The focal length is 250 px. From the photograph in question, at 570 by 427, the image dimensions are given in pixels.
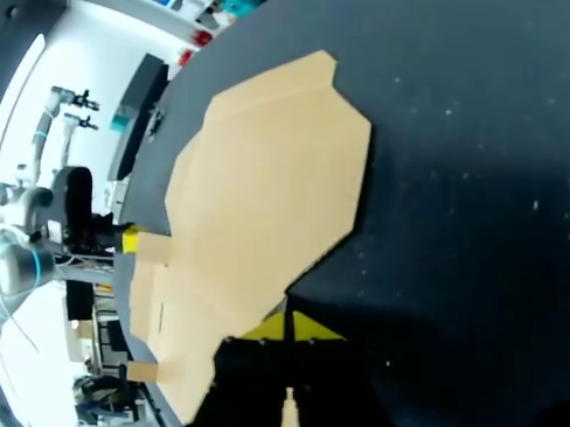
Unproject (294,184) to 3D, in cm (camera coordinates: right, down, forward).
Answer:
(0.6, -1.8, 15.3)

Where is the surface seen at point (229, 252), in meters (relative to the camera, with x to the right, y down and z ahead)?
(-0.043, 0.030, 0.185)

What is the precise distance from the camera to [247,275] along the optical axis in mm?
165

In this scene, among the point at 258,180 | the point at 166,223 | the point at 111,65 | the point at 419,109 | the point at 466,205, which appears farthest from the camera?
the point at 111,65

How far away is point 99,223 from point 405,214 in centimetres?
33.9

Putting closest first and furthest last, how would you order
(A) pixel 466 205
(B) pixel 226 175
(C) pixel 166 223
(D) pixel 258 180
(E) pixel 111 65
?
(A) pixel 466 205 < (D) pixel 258 180 < (B) pixel 226 175 < (C) pixel 166 223 < (E) pixel 111 65

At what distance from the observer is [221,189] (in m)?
0.21

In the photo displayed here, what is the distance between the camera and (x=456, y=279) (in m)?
0.08

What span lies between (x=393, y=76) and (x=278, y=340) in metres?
0.15

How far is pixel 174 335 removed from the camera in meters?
0.23

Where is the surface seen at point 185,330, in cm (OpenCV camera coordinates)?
(-10.2, 11.9, 21.4)

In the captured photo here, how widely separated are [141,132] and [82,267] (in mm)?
1164

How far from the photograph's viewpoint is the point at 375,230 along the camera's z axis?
0.367 ft

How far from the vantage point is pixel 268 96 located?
0.20 m

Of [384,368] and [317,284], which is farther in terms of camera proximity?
[317,284]

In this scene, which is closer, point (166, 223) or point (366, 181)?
point (366, 181)

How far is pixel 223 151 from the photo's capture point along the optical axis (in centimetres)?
22.9

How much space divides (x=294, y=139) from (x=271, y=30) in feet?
0.65

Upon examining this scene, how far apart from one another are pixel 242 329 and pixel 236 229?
0.07 meters

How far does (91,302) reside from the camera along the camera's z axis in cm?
140.6

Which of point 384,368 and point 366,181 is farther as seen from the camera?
point 366,181

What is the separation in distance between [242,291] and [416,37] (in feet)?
0.70

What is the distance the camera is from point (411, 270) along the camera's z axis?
9.5cm
